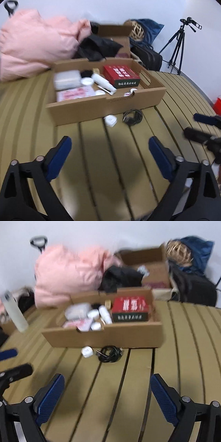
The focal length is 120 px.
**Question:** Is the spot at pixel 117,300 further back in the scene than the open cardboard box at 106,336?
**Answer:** yes

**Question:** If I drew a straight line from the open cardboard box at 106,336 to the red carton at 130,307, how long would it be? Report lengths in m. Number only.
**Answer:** 0.146

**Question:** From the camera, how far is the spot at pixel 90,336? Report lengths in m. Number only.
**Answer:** 0.274

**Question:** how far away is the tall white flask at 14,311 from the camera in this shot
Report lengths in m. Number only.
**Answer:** 0.412

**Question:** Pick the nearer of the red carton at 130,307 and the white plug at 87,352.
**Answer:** white plug

